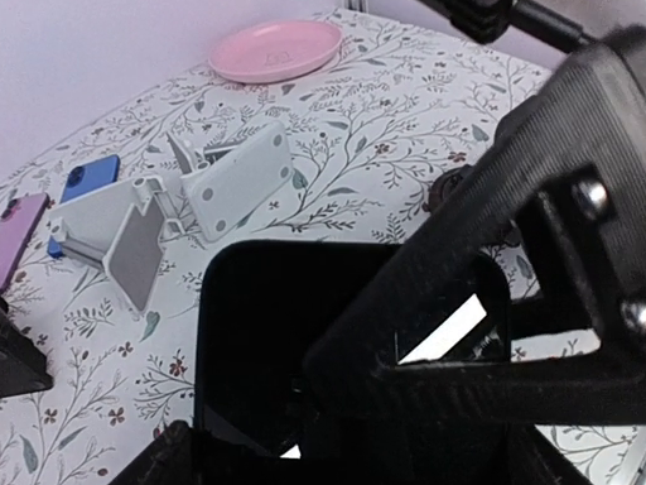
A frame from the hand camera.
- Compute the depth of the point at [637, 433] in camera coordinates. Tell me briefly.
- The distance between the lens and the point at [637, 433] is 20.5 cm.
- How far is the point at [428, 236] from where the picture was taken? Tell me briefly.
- Seen from the camera, the point at [428, 236] lies at a depth of 7.0 cm.
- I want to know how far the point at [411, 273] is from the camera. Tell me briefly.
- The distance between the lens and the point at [411, 273] is 7.2 cm.
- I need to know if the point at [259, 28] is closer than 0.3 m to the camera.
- nope
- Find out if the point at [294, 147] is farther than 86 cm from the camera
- nope
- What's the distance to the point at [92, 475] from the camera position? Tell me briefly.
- Along the camera's viewing axis, the point at [92, 475] is 23.5 cm out.
